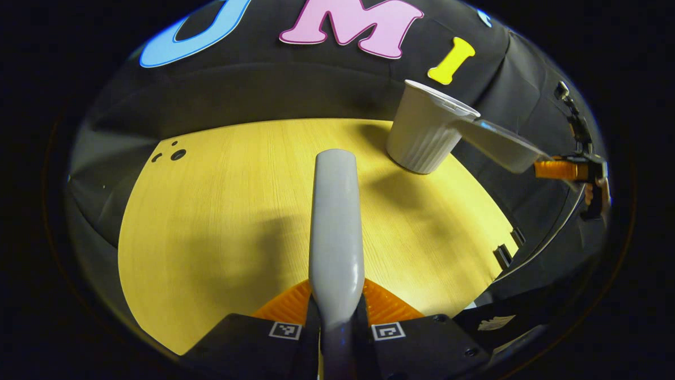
<question>How distant is the surface at (250, 91) from the surface at (260, 119)?</question>
<answer>12.7 cm</answer>
<question>What's the camera depth reading for the surface at (219, 279)?</question>
<answer>20.5 cm</answer>
<question>Say how far the surface at (189, 245) is from the surface at (309, 174).</question>
<answer>30.2 cm</answer>
